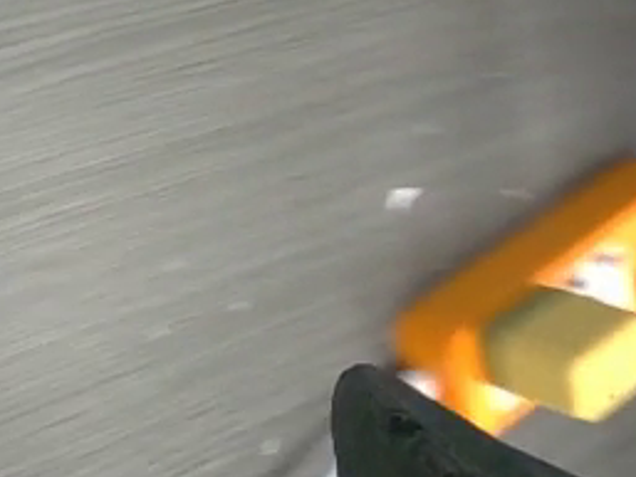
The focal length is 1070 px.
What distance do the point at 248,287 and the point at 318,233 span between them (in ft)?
0.117

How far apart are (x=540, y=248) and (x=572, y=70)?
0.080 meters

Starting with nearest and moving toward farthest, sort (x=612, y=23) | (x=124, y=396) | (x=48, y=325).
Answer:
(x=48, y=325) → (x=124, y=396) → (x=612, y=23)

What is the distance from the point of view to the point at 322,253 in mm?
403

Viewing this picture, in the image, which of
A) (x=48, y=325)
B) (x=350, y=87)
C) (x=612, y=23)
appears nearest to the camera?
(x=48, y=325)

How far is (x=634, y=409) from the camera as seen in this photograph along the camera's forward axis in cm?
55.3

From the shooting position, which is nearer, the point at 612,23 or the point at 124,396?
the point at 124,396

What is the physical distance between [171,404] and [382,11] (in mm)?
161

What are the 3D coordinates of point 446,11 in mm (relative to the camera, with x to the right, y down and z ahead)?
(46, -86, 424)

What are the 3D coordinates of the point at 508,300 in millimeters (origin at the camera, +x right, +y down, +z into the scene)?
(68, 23, 427)

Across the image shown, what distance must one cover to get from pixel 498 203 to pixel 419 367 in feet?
0.261

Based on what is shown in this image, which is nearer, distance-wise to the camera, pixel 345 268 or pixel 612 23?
pixel 345 268

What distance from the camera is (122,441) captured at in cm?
35.7

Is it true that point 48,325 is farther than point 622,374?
No

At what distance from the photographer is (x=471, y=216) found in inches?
17.80

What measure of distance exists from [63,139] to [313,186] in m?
0.104

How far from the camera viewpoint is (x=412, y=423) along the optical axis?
116 mm

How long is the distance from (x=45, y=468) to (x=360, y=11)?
0.195 m

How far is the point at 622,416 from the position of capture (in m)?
0.548

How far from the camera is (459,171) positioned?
443mm

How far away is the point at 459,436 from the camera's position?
11.2cm

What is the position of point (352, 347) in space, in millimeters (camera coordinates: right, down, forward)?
(11, 42, 421)

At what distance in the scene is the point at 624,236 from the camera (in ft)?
1.530
